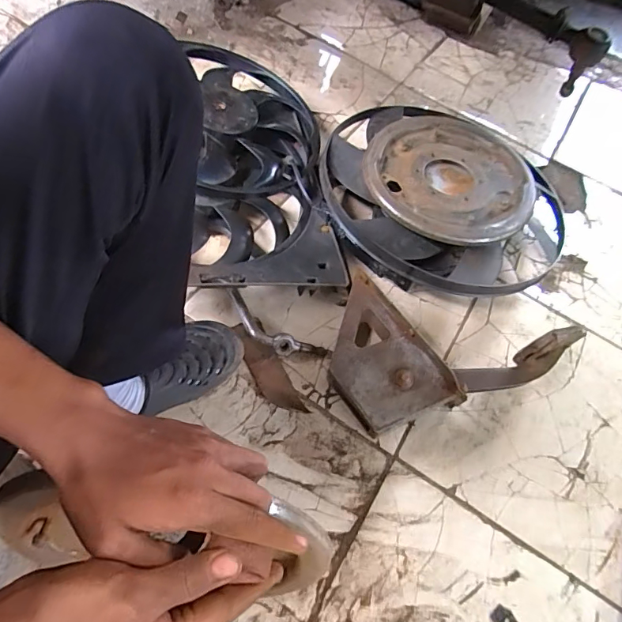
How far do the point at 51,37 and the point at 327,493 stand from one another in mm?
566

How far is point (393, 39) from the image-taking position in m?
1.06

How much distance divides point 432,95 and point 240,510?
3.238 ft

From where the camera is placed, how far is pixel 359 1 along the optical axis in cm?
109.3

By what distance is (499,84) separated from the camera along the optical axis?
1010mm

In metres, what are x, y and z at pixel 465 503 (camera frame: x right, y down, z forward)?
(0.214, 0.267, 0.616)

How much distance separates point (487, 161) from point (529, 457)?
0.49 metres

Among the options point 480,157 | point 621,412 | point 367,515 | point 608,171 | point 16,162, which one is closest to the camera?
point 16,162

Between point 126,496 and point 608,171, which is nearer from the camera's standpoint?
point 126,496

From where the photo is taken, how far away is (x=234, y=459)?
12.93 inches

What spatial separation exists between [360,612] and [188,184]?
530 mm

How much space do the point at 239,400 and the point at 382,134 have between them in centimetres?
50.7

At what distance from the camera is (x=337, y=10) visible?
1074 mm

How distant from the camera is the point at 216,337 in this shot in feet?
2.10

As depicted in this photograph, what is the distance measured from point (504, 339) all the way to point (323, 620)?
1.607ft

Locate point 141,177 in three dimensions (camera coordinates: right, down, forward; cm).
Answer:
(-12.6, -9.9, 33.0)

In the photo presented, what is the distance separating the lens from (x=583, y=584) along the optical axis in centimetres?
57.7

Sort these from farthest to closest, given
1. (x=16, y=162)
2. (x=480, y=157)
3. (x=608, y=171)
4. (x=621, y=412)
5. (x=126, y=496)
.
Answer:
(x=608, y=171), (x=480, y=157), (x=621, y=412), (x=16, y=162), (x=126, y=496)

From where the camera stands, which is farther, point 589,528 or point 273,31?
point 273,31

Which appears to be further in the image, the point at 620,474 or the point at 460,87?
the point at 460,87

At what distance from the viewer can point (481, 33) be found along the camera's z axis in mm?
1084

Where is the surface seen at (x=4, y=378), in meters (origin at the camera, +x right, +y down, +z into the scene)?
(-0.192, 0.042, 0.282)

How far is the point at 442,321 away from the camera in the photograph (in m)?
0.75
